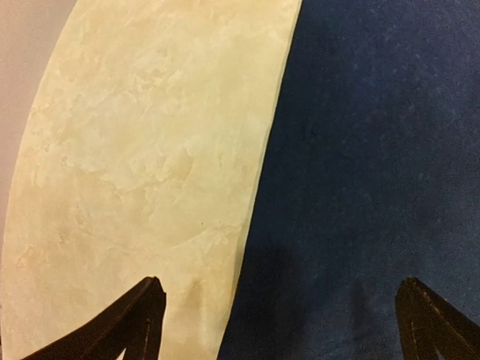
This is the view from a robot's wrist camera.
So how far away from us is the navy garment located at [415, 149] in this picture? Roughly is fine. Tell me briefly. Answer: Estimated at 17 cm.
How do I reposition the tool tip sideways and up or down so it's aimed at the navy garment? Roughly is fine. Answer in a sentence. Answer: Translate 8 cm to the right and 1 cm up.
